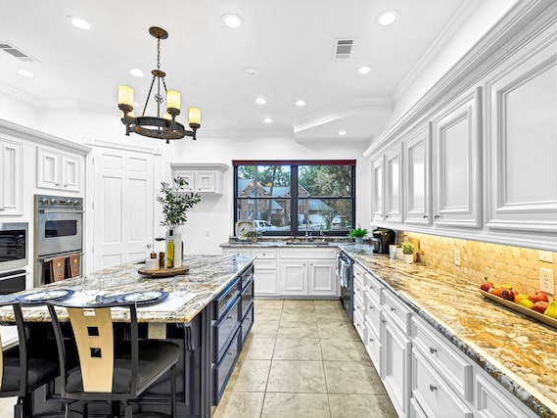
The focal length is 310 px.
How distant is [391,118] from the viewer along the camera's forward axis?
4.28m

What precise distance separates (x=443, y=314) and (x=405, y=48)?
8.26 ft

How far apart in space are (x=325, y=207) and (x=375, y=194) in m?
1.82

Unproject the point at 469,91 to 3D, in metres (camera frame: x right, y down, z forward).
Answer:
(1.09, -0.67, 1.76)

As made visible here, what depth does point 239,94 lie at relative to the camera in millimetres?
4170

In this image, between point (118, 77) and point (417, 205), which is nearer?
point (417, 205)

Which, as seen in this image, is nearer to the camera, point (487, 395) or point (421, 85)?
point (487, 395)

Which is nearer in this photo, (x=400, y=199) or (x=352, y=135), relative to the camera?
(x=400, y=199)

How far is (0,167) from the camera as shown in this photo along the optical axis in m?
3.35

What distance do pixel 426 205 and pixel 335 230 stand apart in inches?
140

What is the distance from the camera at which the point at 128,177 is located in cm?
484

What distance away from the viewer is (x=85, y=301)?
1.87 meters

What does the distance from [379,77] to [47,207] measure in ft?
13.9

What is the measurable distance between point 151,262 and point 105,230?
239cm

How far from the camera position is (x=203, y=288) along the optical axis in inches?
86.1

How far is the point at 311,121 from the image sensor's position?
4878 millimetres

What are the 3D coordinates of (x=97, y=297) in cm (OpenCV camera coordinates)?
(-106, 52, 186)

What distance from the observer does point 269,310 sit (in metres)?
4.66

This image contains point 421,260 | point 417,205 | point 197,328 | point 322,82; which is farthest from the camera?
point 322,82

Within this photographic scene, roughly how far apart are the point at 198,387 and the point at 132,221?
350cm

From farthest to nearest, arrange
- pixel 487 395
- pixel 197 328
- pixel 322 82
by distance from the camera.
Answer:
pixel 322 82 → pixel 197 328 → pixel 487 395

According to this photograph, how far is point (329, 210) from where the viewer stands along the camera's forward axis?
5.94 metres

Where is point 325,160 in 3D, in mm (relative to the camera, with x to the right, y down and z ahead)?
(878, -910, 5793)
